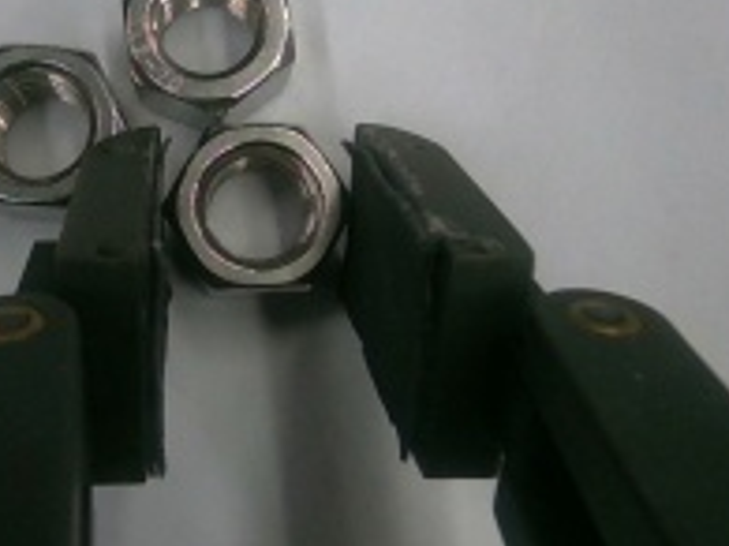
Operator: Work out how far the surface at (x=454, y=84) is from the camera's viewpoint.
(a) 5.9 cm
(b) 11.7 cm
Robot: b
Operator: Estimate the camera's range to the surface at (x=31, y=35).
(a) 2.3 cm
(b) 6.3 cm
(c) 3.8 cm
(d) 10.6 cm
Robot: d
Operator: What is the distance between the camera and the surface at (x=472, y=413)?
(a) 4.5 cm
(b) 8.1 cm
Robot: b
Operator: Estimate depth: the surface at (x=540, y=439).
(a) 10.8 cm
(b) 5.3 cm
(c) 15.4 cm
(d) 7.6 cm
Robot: d
